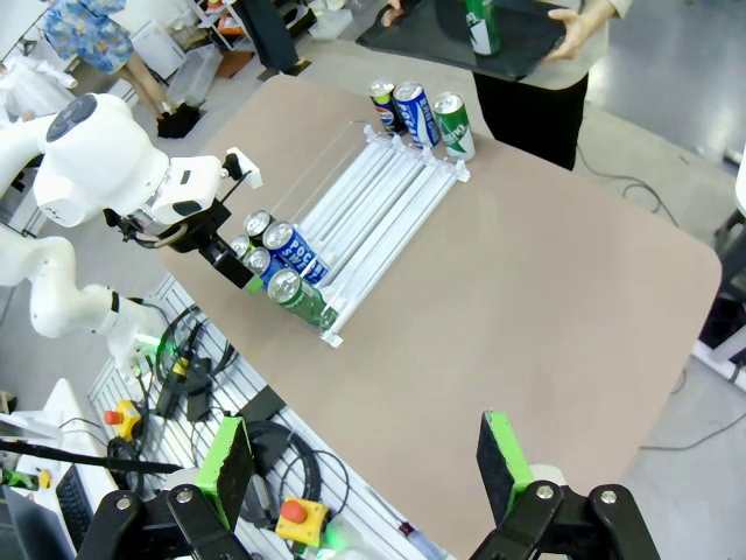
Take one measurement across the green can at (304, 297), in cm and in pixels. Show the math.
Physical span ≈ 4.7 cm
Endpoints: (292, 312), (314, 288)
Apparent span = √((314 − 292)² + (312 − 288)²) = 33 px
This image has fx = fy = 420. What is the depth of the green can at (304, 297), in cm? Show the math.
Distance = focal length × physical span ÷ apparent span = 420 × 4.7 ÷ 33 = 59.8 cm
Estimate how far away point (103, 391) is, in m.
1.057
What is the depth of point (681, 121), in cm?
152.6
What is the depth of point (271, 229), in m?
0.641
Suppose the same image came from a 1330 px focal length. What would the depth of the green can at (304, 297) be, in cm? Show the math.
Distance = focal length × physical span ÷ apparent span = 1330 × 4.7 ÷ 33 = 189.4 cm
